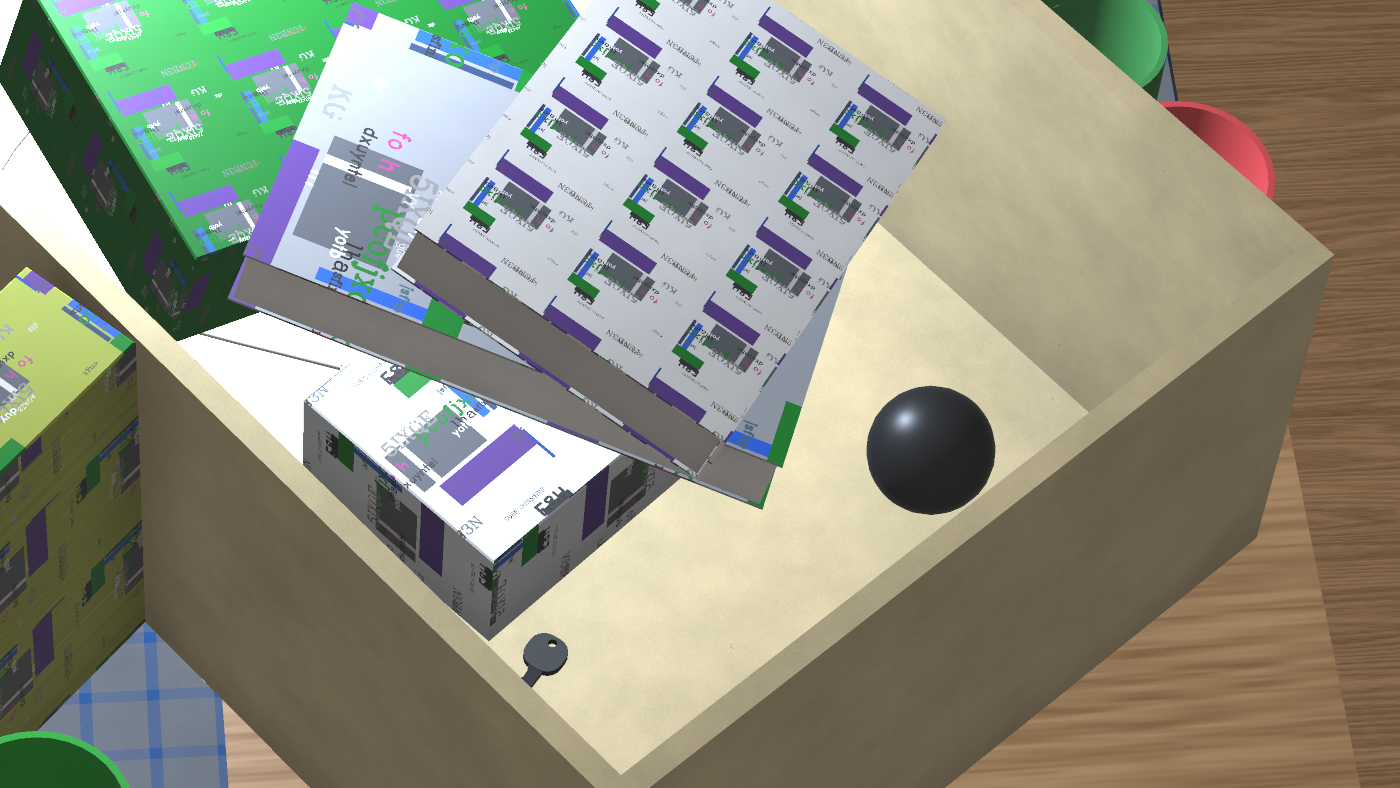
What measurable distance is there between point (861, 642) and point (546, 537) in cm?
23.7

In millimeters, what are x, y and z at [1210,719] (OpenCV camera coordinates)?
(222, 141, 2456)

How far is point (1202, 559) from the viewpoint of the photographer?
247.3 centimetres

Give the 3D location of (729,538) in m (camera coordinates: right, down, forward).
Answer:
(0.013, 0.064, 2.487)

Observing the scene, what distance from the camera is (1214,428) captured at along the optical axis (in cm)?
236.5

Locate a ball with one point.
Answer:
[930,450]

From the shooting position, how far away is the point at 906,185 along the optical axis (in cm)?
254.6

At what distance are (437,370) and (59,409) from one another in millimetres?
160

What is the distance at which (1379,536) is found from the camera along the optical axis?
3.380 metres

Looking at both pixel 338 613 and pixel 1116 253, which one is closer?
pixel 338 613

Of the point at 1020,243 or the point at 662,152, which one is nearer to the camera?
the point at 662,152

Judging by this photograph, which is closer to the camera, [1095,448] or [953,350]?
[1095,448]

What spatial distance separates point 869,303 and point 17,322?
45.7cm

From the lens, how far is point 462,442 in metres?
2.428

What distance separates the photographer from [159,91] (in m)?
2.377

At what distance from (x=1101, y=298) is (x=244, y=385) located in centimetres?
38.3

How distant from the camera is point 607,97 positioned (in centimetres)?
234.6

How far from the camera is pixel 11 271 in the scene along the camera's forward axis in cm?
233.0
